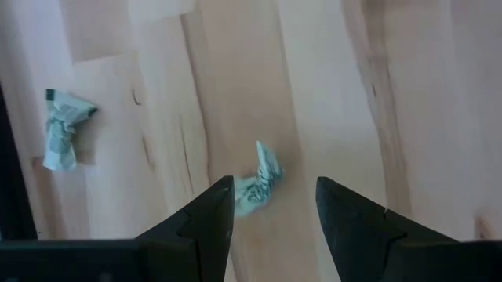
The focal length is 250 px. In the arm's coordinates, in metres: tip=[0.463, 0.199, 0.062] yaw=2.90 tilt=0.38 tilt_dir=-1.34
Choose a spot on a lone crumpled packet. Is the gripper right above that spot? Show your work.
Lone crumpled packet: at (263, 174)
Spot straight below the gripper: (282, 176)
Offset right in the picture ≈ -0.010 m
Offset up in the picture ≈ 0.002 m
Picture right, in the arm's axes = (cos(yaw), sin(yaw)) = (cos(2.90), sin(2.90)) = (-0.971, 0.239)
Picture up, in the arm's axes = (-sin(yaw), cos(yaw)) = (-0.239, -0.971)
Move = offset right * picture right + offset up * picture up = -0.010 * (-0.971, 0.239) + 0.002 * (-0.239, -0.971) = (0.009, -0.004) m
Goal = tip + move = (0.463, 0.199) + (0.009, -0.004) = (0.472, 0.195) m
Distance to move = sqrt(0.009^2 + (-0.004)^2) = 0.010 m
Lined up (within 0.02 m)? 0.010 < 0.02, so yes
